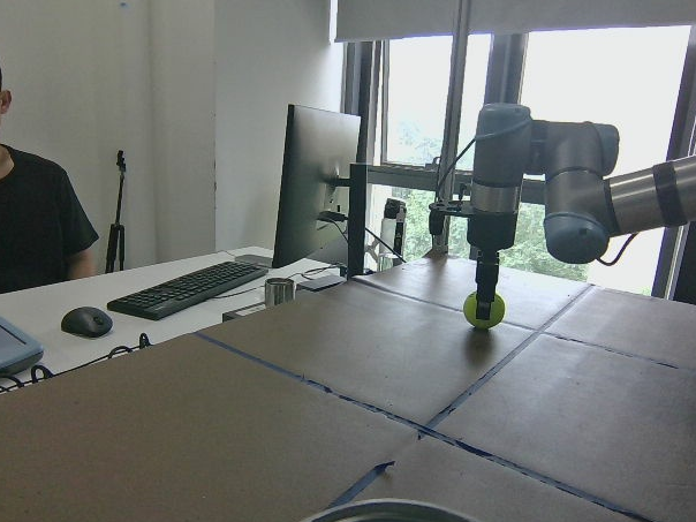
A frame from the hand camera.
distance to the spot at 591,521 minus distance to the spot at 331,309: -50.7 cm
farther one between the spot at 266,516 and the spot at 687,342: the spot at 687,342
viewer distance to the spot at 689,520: 45.5 cm
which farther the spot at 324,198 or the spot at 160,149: the spot at 160,149
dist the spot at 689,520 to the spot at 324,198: 93.6 cm
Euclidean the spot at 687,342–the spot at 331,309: 60.5 cm
